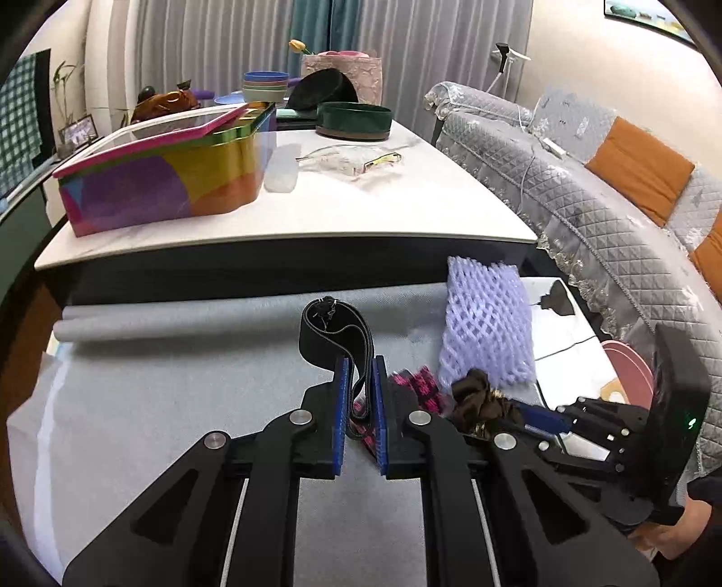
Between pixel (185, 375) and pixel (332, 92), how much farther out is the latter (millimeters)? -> 251 millimetres
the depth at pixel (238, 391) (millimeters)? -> 209 millimetres
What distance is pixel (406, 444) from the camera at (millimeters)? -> 69 millimetres
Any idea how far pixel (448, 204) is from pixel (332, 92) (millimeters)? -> 396 millimetres
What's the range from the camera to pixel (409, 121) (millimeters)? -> 1769 millimetres
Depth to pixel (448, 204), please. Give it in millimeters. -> 278 millimetres
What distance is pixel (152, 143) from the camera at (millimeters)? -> 149 millimetres
